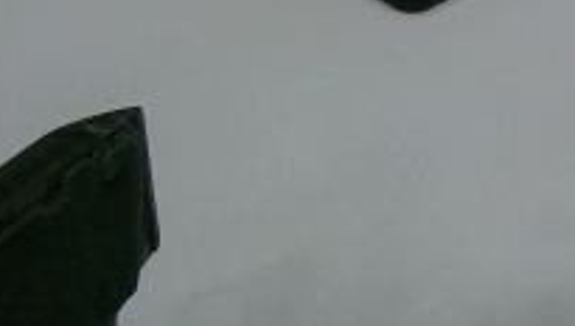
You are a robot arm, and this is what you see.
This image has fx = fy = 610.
In this photo, of the point at [164, 111] and the point at [107, 21], the more distant one is the point at [107, 21].
Between the point at [301, 268] and the point at [531, 26], the more distant from the lens is the point at [531, 26].
Relative to the camera, the point at [531, 66] sits at a depth of 0.237 m.
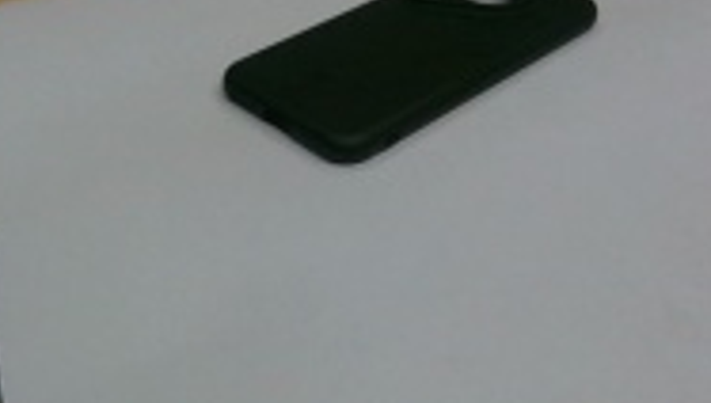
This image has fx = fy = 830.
In this photo, of the point at [378, 370] and the point at [123, 146], the more distant one is the point at [123, 146].
Between the point at [207, 313] and the point at [24, 138], the more distant from the lens is the point at [24, 138].
Relative to the camera, the point at [674, 100] sits at a depth of 0.337 m.
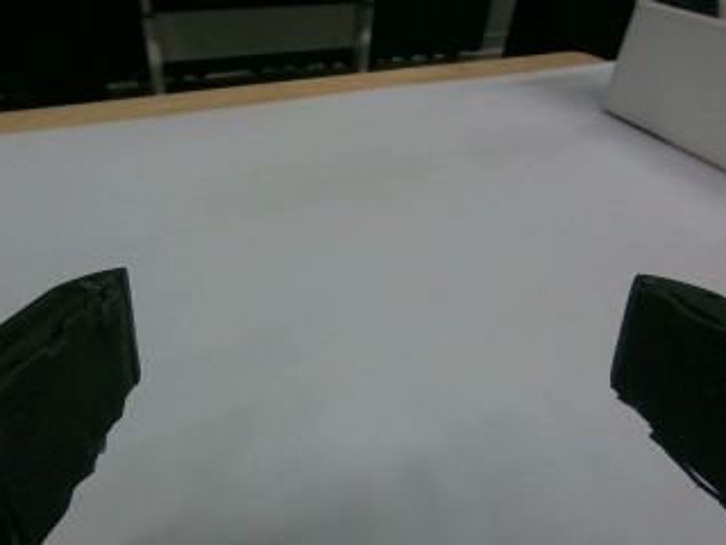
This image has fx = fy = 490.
In this photo, of the point at [271, 69] and the point at [321, 253], the more distant one is the point at [271, 69].
Between the point at [207, 362] and the point at [48, 371], the more distant from the lens is the point at [207, 362].
Relative to the camera, the point at [552, 480] sits at a depth of 0.185 m.
